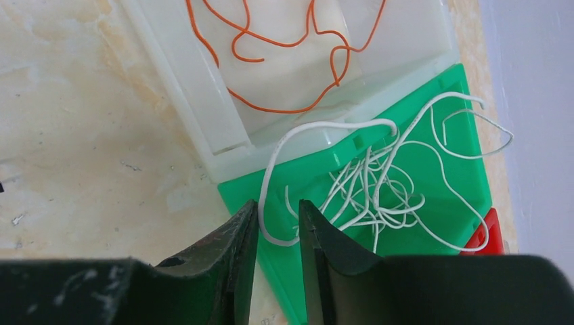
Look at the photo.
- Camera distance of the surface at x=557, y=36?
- 37.8 cm
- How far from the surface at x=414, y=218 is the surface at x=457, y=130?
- 7.4 cm
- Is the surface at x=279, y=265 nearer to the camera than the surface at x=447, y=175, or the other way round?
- The surface at x=279, y=265
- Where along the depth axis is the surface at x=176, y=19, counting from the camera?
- 13.2 cm
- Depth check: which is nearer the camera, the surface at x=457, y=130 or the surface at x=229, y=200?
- The surface at x=229, y=200
